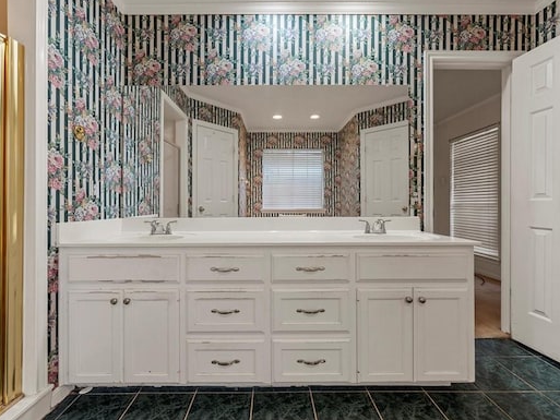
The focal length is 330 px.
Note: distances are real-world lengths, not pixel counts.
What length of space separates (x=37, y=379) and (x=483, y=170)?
5142mm

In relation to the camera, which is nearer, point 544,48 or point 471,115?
point 544,48

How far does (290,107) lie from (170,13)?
1.06 metres

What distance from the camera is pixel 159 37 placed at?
2.27m

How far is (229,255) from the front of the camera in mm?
1664

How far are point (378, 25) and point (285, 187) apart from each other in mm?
1305

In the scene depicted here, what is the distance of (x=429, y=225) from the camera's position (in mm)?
2296

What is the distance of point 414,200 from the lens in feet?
7.52

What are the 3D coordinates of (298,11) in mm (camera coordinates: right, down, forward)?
(127, -1371, 2247)

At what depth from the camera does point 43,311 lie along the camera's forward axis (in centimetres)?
157

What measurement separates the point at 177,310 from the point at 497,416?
162cm

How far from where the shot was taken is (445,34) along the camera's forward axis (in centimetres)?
232

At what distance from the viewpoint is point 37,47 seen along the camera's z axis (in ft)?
4.95

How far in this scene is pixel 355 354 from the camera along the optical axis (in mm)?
1678

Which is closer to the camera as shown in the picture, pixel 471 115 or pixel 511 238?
pixel 511 238

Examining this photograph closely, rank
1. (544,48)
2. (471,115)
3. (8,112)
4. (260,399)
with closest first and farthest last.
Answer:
(8,112)
(260,399)
(544,48)
(471,115)

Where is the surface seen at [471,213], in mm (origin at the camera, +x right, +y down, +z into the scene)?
(2782, 45, 4886)

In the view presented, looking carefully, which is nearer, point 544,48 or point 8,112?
point 8,112

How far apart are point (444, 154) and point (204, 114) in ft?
14.8

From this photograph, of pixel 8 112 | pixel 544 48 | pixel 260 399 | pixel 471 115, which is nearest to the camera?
pixel 8 112

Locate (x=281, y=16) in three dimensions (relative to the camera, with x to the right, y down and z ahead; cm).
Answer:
(1, -134, 226)

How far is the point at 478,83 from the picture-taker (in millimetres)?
3754

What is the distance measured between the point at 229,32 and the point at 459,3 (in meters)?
1.59
